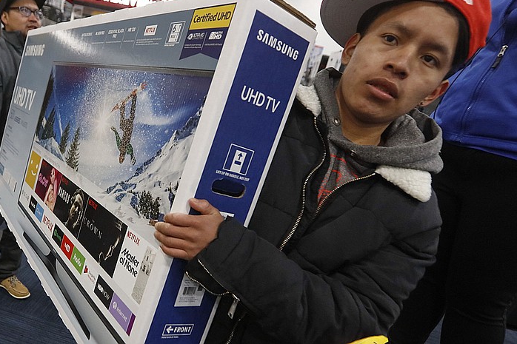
distance from camera to point (324, 260) ... 83.2 centimetres
camera depth of the tan work boot at pixel (13, 287) ... 220.8 centimetres
greater camera distance (the black winter jacket at pixel (323, 243), point (263, 249)) ... The black winter jacket at pixel (323, 243)
point (100, 132) observed depth ... 87.0 centimetres
